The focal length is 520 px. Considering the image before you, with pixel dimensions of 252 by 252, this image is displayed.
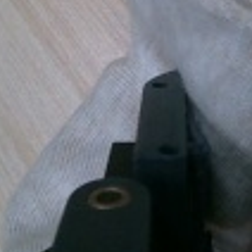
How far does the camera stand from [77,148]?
11.3cm

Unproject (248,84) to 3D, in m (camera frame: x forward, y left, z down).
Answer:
(0.081, -0.020, -0.007)

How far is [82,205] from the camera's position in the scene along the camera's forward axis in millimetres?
68

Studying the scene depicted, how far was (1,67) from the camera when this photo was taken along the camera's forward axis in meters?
0.165

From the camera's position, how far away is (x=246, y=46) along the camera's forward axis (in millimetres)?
80

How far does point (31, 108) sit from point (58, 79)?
0.040 ft

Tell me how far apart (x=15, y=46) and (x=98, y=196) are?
0.103 metres

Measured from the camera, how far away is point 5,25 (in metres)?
0.167

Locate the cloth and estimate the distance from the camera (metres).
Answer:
(220,20), 0.083 metres

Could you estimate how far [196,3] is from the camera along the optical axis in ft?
0.282

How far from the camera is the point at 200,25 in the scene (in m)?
0.086

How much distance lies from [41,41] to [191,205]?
95mm

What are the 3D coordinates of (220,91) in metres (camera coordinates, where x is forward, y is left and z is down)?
(0.084, -0.016, -0.006)

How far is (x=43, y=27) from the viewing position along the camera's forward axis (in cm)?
15.7
